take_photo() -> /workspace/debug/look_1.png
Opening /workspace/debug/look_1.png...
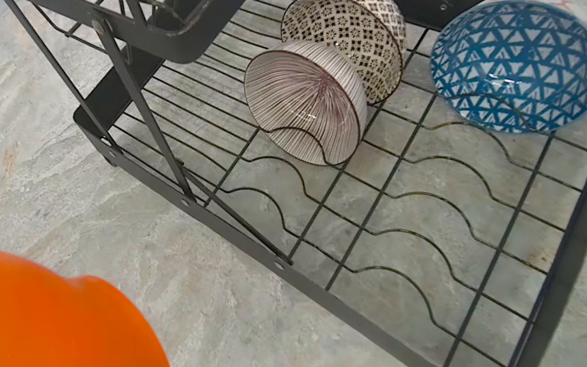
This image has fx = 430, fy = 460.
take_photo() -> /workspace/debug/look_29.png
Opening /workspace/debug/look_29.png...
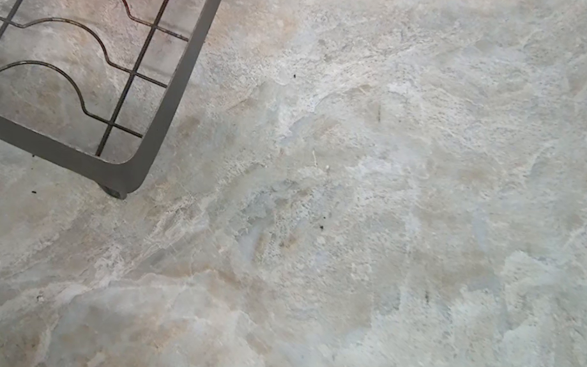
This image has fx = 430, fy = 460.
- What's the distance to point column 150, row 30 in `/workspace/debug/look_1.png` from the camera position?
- The camera is 179 millimetres from point column 150, row 30 in `/workspace/debug/look_1.png`.
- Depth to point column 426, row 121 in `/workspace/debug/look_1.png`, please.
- I'd estimate 423 millimetres.
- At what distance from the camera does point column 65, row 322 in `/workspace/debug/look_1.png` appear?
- It's about 80 millimetres away.
